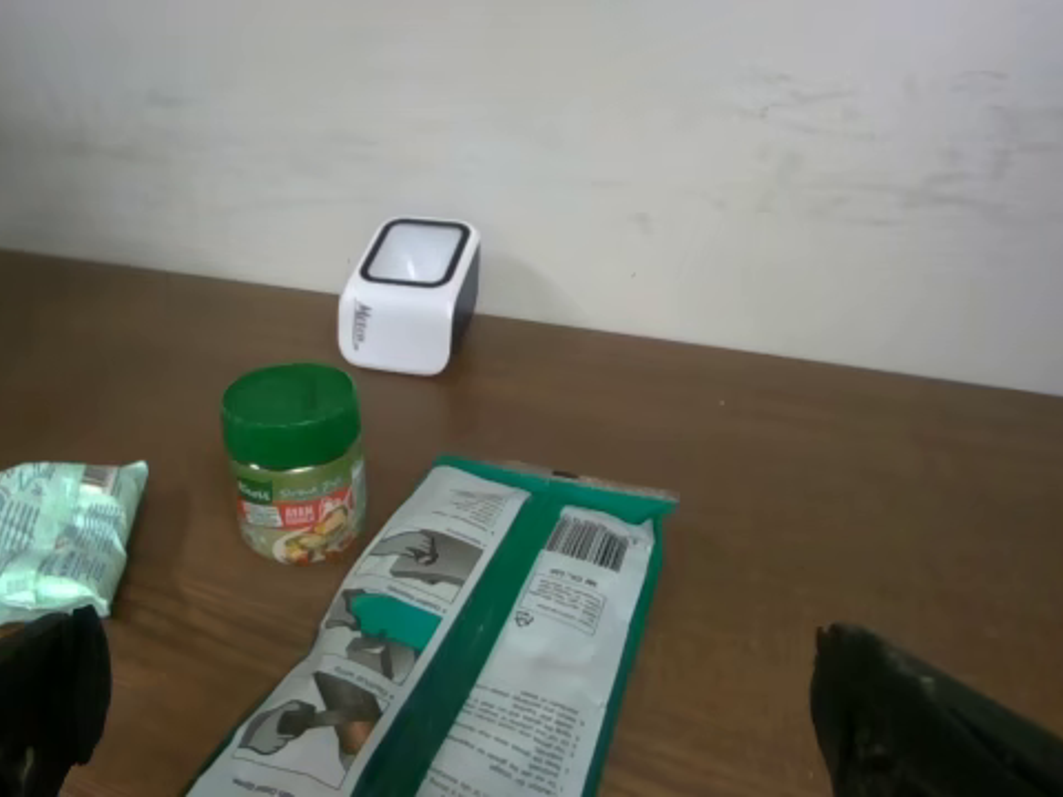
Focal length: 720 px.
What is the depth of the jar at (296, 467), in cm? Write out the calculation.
Actual span ≈ 9.8 cm
Edges: (285, 367), (307, 562)
Apparent span = √((307 − 285)² + (562 − 367)²) = 196 px
Distance = focal length × actual span ÷ apparent span = 720 × 9.8 ÷ 196 = 36.0 cm
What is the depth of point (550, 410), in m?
0.508
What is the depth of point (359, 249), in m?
0.677
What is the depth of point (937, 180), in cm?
49.0
